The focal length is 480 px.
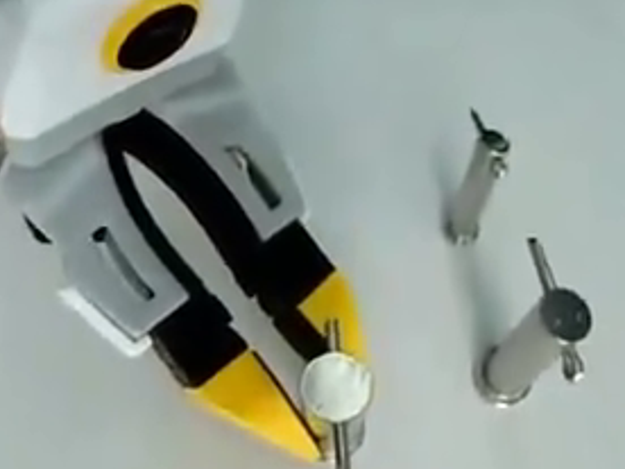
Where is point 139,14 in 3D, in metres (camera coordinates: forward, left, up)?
(0.089, 0.036, 0.047)

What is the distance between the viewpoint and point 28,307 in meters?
0.206

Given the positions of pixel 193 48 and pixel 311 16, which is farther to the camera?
pixel 311 16

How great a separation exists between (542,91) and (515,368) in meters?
0.219

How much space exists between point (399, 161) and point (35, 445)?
9.00 inches

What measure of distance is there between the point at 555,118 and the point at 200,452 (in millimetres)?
281

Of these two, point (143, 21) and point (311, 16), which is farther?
point (311, 16)

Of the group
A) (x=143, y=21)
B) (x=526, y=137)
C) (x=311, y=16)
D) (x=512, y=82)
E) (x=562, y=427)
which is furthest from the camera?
(x=311, y=16)

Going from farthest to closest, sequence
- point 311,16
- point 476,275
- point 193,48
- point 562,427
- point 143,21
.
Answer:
1. point 311,16
2. point 476,275
3. point 562,427
4. point 193,48
5. point 143,21

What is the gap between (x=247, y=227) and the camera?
6.02 inches

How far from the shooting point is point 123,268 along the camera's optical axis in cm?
12.9

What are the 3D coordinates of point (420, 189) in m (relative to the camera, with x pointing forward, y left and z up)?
(0.243, -0.055, 0.024)

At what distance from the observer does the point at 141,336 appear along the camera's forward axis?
12.8 cm

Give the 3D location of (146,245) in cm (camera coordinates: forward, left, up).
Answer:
(13.3, 4.8, -0.3)

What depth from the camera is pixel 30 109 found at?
94mm

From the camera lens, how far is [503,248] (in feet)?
0.729

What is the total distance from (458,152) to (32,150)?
0.216 m

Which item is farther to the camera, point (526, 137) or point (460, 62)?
point (460, 62)

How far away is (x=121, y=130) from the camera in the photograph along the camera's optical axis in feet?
0.470

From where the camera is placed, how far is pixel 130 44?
0.314 ft

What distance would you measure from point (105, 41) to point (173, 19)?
1.7 cm

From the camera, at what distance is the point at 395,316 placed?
0.203 metres

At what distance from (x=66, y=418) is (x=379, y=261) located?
0.518ft
